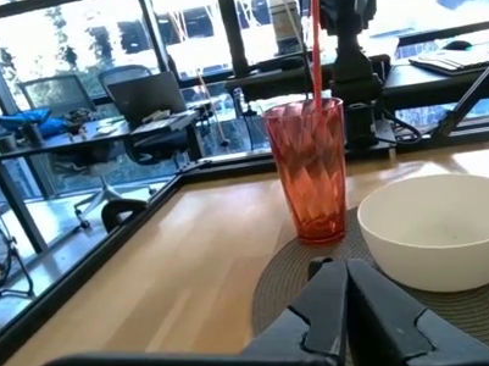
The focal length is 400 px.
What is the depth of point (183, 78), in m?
2.97
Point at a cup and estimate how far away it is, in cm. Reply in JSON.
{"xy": [307, 170], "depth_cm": 44.0}
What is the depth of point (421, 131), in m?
0.75
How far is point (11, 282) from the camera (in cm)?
203.4
